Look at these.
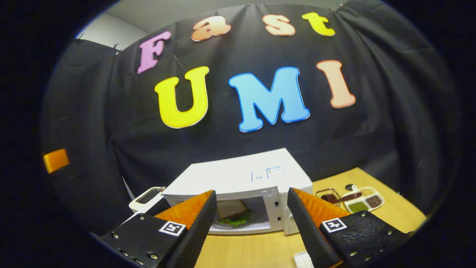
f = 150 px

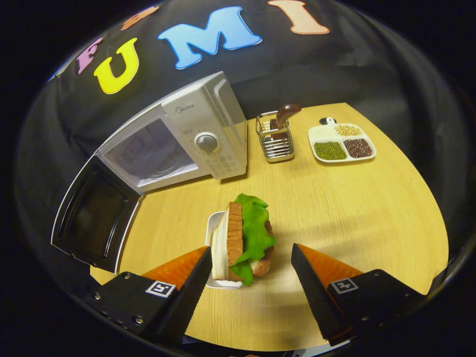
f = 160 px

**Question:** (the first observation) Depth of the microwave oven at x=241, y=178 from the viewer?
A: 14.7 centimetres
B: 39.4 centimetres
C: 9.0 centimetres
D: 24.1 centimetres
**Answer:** B

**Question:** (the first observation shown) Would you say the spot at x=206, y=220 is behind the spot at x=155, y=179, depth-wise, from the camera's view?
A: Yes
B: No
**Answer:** B

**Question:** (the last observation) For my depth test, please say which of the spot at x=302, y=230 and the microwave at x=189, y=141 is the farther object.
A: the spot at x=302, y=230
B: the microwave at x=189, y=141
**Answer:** B

